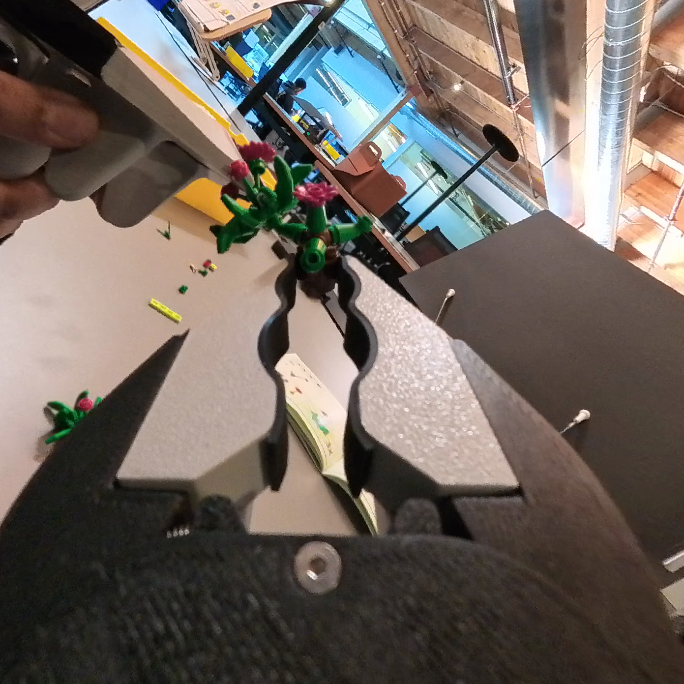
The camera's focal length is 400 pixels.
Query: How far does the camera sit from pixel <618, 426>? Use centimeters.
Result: Somewhere near 47.9 cm.
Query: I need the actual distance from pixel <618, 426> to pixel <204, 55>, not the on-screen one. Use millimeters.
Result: roughly 1569 mm
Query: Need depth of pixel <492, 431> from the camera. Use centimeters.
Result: That's 7.6 cm.
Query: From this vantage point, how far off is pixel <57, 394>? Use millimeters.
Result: Maybe 230 mm.
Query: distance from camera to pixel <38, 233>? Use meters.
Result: 0.294 m, roughly.
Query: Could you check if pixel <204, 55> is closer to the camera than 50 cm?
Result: No
